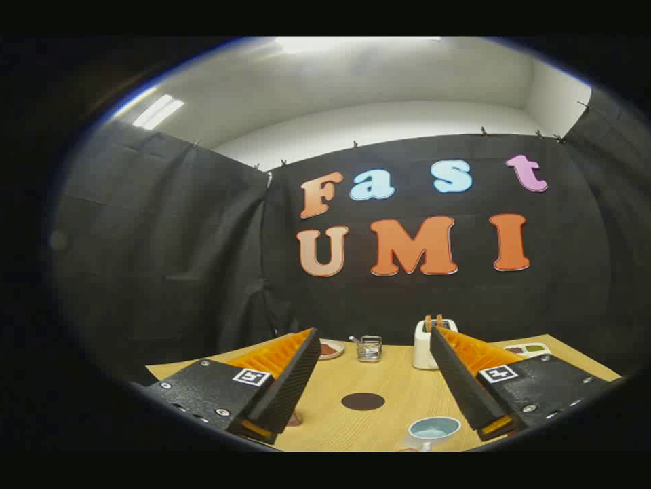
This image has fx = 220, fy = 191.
Report the depth value at pixel (244, 188). Use mm. Digits only.
1418
Is pixel (428, 195) more in the foreground than pixel (305, 91)?
yes
ok so pixel (182, 272) and pixel (350, 113), which one is further away from the camera in this shot
pixel (350, 113)
i need the depth for pixel (407, 199)
Use mm. Digits only.
948
Tell me how far into the scene pixel (378, 390) sits, measured from the camera. Use mm. Digits only.
466
